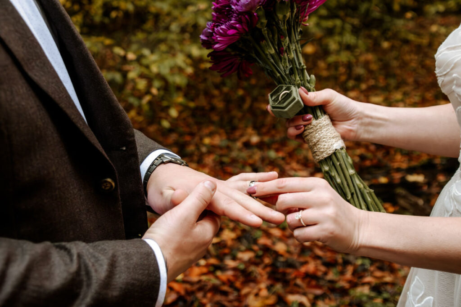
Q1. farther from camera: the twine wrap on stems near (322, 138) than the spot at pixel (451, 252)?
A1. Yes

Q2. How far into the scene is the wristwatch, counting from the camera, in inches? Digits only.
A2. 25.8

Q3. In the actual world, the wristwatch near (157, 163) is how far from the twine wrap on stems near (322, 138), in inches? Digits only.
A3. 9.6

